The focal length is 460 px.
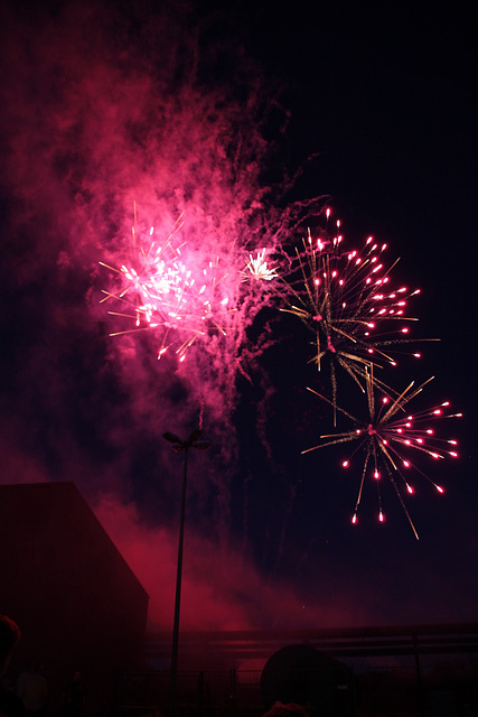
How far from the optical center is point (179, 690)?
27141 mm

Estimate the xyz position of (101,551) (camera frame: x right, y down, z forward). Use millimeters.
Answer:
(-7188, 10081, 23922)

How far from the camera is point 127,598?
1043 inches

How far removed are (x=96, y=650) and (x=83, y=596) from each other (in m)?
3.11

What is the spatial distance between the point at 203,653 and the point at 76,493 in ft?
59.0

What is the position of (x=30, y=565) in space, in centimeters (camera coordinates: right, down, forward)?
(-858, 851, 1888)

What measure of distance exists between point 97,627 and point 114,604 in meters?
2.14

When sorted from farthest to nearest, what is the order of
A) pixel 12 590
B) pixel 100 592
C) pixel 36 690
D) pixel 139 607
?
pixel 139 607 > pixel 100 592 > pixel 12 590 > pixel 36 690

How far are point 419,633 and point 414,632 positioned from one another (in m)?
0.25

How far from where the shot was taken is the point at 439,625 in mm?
26859

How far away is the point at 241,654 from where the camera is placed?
31.9m

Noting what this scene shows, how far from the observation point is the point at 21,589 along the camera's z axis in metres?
18.2

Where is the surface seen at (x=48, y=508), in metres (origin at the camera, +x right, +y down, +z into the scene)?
(-8.46, 6.64, 20.36)

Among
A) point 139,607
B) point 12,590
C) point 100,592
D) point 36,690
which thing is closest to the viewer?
point 36,690

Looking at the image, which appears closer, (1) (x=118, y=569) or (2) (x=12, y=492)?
(2) (x=12, y=492)

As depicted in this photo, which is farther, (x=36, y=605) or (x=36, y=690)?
(x=36, y=605)

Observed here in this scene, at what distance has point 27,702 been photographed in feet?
30.5

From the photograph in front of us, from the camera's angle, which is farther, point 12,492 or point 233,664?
point 233,664

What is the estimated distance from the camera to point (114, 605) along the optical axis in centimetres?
2483

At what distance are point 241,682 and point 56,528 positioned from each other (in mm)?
11123

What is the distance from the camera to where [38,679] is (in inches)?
378

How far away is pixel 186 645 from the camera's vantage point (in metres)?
32.4

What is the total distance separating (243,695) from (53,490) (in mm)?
14084
